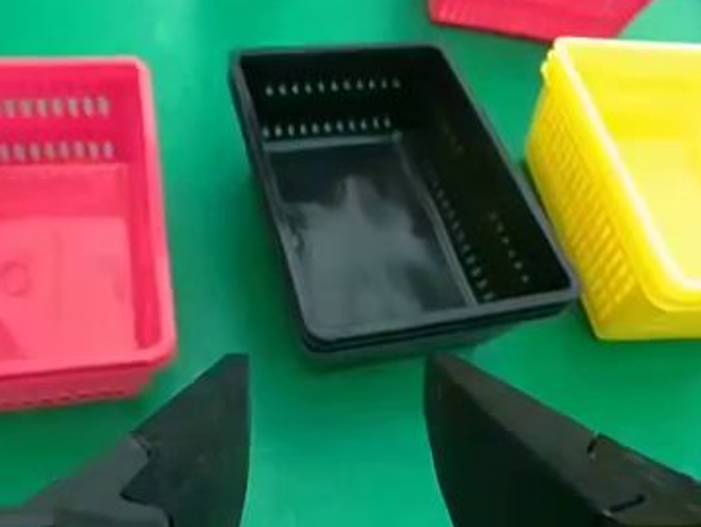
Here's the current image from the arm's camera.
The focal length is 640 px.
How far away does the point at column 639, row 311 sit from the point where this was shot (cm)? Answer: 28.9 cm
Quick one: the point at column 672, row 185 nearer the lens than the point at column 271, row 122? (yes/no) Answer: No
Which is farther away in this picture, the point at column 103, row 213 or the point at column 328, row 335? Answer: The point at column 103, row 213
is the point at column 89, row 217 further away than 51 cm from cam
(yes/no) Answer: No
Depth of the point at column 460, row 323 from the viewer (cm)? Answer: 24.7 cm
